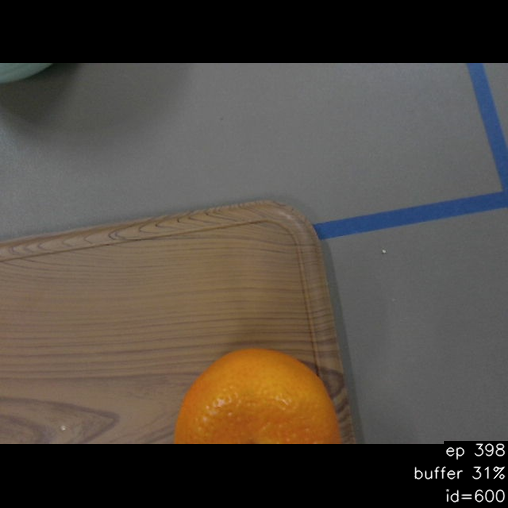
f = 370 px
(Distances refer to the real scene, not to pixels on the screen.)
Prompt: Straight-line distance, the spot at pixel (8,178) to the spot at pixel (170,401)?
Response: Best guess: 17.3 centimetres.

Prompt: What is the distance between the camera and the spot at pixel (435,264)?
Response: Around 21.4 centimetres.

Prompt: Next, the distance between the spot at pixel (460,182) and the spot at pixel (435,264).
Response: I get 5.3 centimetres.

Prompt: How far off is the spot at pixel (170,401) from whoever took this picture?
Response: I'd say 19.7 centimetres.

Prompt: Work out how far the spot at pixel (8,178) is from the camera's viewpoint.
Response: Looks like 23.4 centimetres.

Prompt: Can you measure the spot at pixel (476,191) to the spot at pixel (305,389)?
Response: The distance is about 16.0 centimetres.

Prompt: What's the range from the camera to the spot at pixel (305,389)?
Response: About 15.5 centimetres.

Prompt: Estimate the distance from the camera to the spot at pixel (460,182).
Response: I'd estimate 22.1 centimetres.

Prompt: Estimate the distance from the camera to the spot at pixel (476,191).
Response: Its depth is about 22.0 centimetres.

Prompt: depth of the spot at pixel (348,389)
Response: I'd say 20.5 centimetres.

